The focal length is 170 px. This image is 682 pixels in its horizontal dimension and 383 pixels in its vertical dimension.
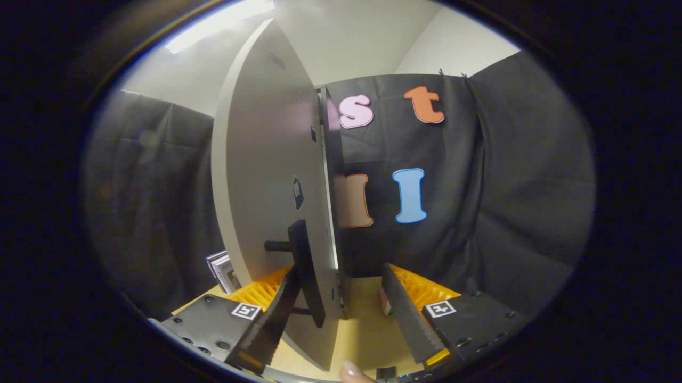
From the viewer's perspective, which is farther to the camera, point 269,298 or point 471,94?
point 471,94

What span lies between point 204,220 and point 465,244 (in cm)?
159.2

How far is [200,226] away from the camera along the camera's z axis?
79.9 cm

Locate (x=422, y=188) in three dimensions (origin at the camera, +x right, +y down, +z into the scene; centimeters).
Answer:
(37.8, -5.6, 80.4)

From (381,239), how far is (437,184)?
1.438 ft

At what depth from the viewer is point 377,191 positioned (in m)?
0.86

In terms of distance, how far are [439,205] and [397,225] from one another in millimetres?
250

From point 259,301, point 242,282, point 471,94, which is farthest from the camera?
point 471,94

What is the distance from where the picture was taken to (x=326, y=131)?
428 mm

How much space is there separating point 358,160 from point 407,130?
30.6 cm

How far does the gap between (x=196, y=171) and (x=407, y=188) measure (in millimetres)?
1252

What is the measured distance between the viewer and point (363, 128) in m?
0.81

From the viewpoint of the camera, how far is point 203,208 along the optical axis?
0.84m

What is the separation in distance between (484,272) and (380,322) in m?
0.67

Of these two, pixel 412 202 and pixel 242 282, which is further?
pixel 412 202

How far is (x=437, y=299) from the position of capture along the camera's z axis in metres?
0.08

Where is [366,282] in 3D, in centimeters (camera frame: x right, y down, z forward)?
(11.0, 51.1, 82.6)

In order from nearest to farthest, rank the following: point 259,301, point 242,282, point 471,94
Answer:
point 259,301 < point 242,282 < point 471,94

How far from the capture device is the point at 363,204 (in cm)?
86.8

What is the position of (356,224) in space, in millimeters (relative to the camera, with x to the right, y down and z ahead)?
(55, 153, 892)

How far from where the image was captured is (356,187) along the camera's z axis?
858mm

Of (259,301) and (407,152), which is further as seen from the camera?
(407,152)

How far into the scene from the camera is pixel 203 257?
763 millimetres
